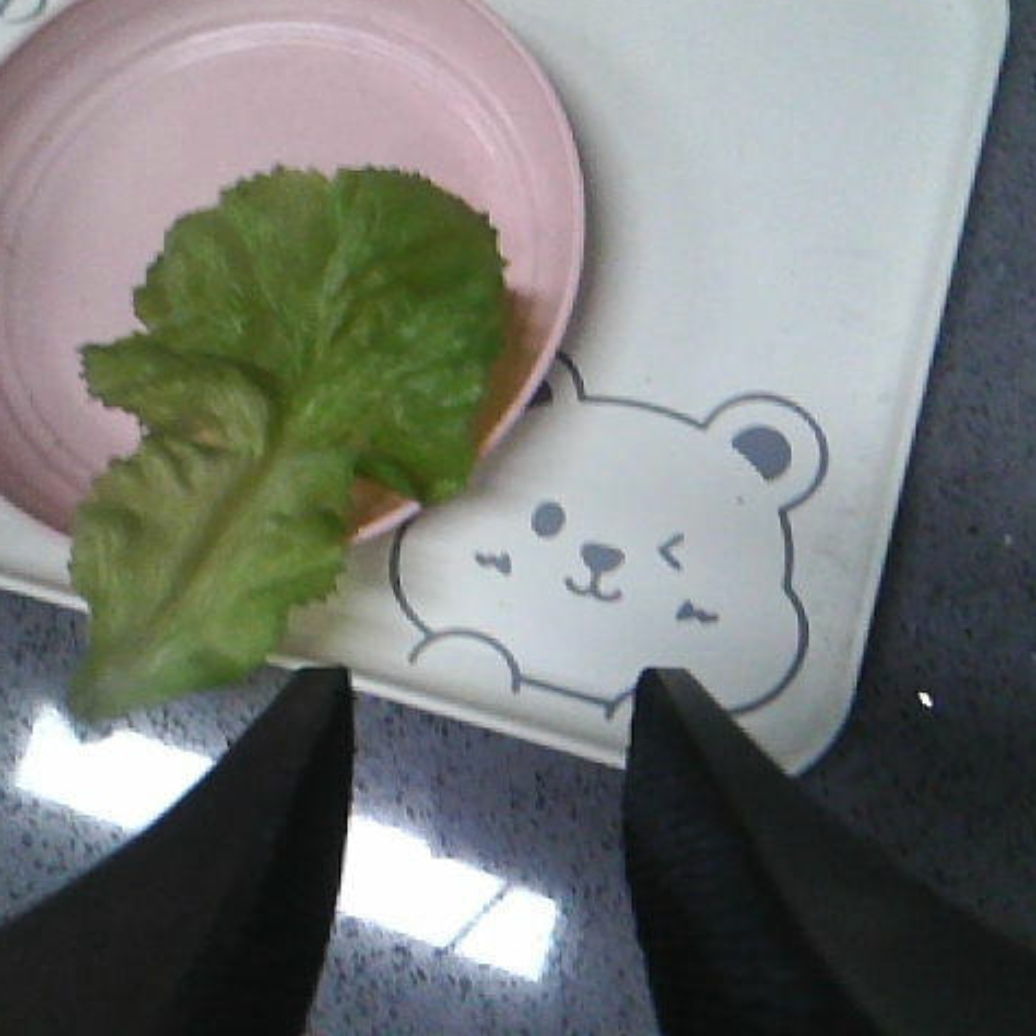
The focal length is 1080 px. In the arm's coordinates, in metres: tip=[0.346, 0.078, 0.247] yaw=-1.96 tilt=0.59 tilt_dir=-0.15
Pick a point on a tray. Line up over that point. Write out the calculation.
Tray: pixel (687, 505)
Going straight down, the gripper lands at: (591, 720)
Error right in the image ≈ 0.027 m
Error up in the image ≈ 0.060 m
Image right, in the arm's axes = (cos(yaw), sin(yaw)) = (cos(-1.96), sin(-1.96)) = (-0.379, -0.925)
Image up, in the arm's axes = (-sin(yaw), cos(yaw)) = (0.925, -0.379)
Move = error right × image right + error up × image up = 0.027 × (-0.379, -0.925) + 0.060 × (0.925, -0.379) = (0.045, -0.048) m
Goal = tip + move = (0.346, 0.078) + (0.045, -0.048) = (0.391, 0.030) m
Distance to move = √(0.045² + (-0.048)²) = 0.066 m
Lined up before moving (within 0.02 m)? 0.066 ≥ 0.02, so no
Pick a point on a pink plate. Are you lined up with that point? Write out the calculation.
Pink plate: pixel (149, 97)
Going straight down, the gripper lands at: (591, 720)
Error right in the image ≈ -0.144 m
Error up in the image ≈ 0.199 m
Image right, in the arm's axes = (cos(yaw), sin(yaw)) = (cos(-1.96), sin(-1.96)) = (-0.379, -0.925)
Image up, in the arm's axes = (-sin(yaw), cos(yaw)) = (0.925, -0.379)
Move = error right × image right + error up × image up = -0.144 × (-0.379, -0.925) + 0.199 × (0.925, -0.379) = (0.239, 0.058) m
Goal = tip + move = (0.346, 0.078) + (0.239, 0.058) = (0.585, 0.136) m
Distance to move = √(0.239² + 0.058²) = 0.246 m
Lined up (within 0.02 m)? 0.246 ≥ 0.02, so no
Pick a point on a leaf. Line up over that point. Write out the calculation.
Leaf: pixel (313, 348)
Going straight down, the gripper lands at: (591, 720)
Error right in the image ≈ -0.070 m
Error up in the image ≈ 0.095 m
Image right, in the arm's axes = (cos(yaw), sin(yaw)) = (cos(-1.96), sin(-1.96)) = (-0.379, -0.925)
Image up, in the arm's axes = (-sin(yaw), cos(yaw)) = (0.925, -0.379)
Move = error right × image right + error up × image up = -0.070 × (-0.379, -0.925) + 0.095 × (0.925, -0.379) = (0.114, 0.029) m
Goal = tip + move = (0.346, 0.078) + (0.114, 0.029) = (0.460, 0.107) m
Distance to move = √(0.114² + 0.029²) = 0.118 m
Lined up before moving (within 0.02 m)? 0.118 ≥ 0.02, so no
